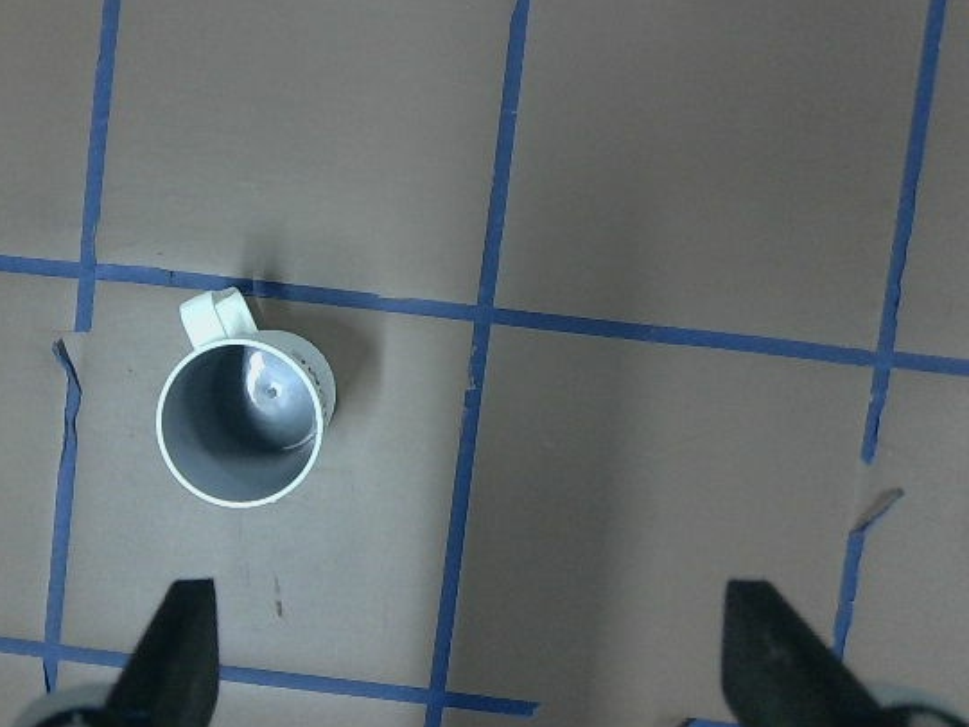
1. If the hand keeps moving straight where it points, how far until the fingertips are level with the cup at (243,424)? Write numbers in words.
Three hundred thirty-six millimetres
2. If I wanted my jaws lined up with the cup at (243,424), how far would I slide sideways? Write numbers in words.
Left: one hundred seven millimetres
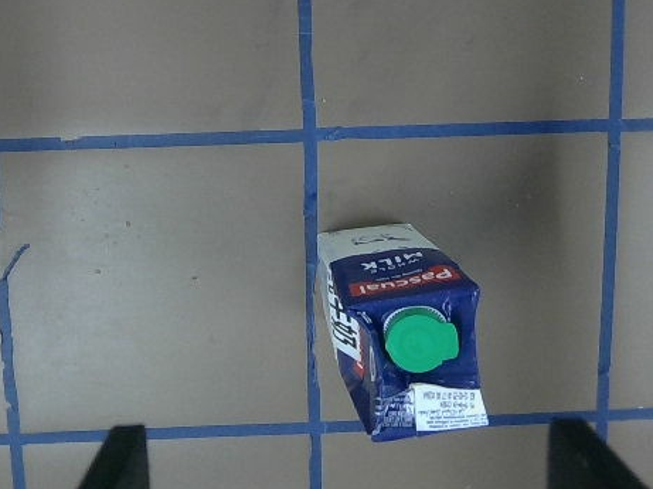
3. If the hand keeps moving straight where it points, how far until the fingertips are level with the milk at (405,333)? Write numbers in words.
One hundred sixty-six millimetres
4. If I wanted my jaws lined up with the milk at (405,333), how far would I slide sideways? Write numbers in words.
Right: forty-three millimetres
